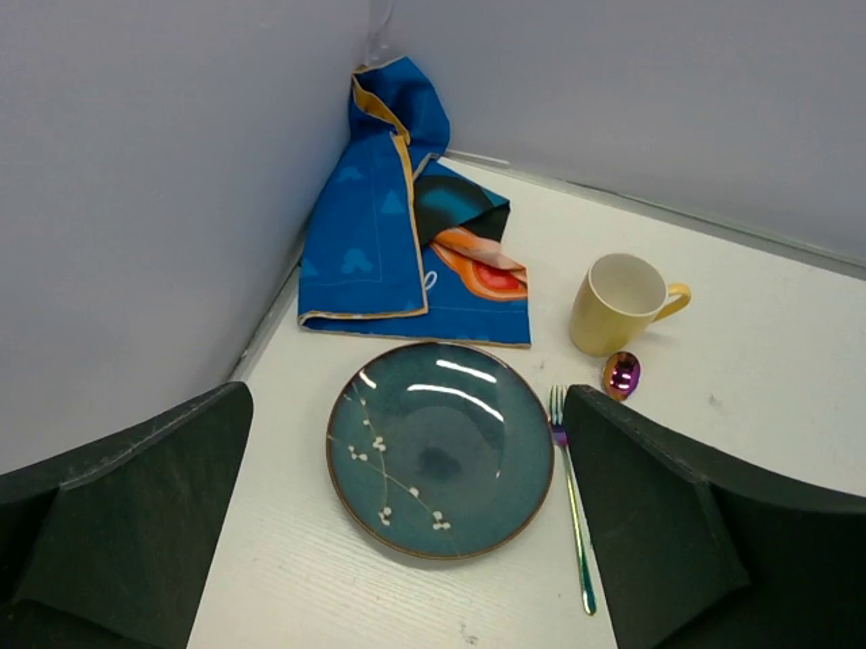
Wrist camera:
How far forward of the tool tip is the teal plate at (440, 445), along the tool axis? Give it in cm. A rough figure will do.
16
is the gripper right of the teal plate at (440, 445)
no
